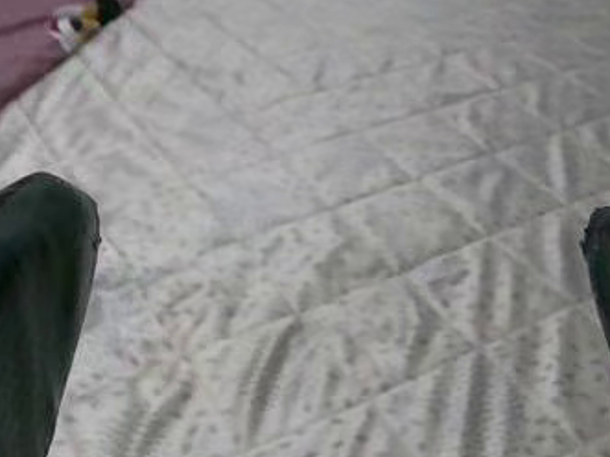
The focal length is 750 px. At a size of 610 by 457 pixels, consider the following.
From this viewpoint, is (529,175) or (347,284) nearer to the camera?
(347,284)

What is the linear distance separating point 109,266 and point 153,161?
0.154m

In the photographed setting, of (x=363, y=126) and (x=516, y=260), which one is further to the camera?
(x=363, y=126)

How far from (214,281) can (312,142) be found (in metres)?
0.216

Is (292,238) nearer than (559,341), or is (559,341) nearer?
(559,341)

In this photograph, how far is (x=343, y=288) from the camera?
23.81 inches

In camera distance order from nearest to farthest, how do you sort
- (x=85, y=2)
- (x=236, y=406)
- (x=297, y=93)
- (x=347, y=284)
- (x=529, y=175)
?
(x=236, y=406) < (x=347, y=284) < (x=529, y=175) < (x=297, y=93) < (x=85, y=2)

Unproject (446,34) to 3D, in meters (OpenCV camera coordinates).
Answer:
(0.182, -0.251, 0.956)

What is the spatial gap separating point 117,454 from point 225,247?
0.207 metres

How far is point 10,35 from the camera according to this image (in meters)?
0.887

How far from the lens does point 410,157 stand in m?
0.743

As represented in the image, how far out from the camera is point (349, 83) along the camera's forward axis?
33.64 inches

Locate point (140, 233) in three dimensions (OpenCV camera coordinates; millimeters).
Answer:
(-144, 4, 654)

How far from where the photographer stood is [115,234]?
0.651m

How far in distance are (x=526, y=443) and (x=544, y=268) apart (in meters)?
0.174

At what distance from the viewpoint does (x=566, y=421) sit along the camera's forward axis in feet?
1.687

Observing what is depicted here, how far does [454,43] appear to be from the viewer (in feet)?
3.063

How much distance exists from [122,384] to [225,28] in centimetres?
57.2

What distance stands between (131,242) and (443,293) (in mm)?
266

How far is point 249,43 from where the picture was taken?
36.67 inches

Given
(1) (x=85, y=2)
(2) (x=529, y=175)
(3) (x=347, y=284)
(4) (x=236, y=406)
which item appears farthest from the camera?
(1) (x=85, y=2)

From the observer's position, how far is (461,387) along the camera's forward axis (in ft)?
1.748

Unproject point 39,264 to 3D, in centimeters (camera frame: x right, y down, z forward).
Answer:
(-2.8, 0.4, 7.9)
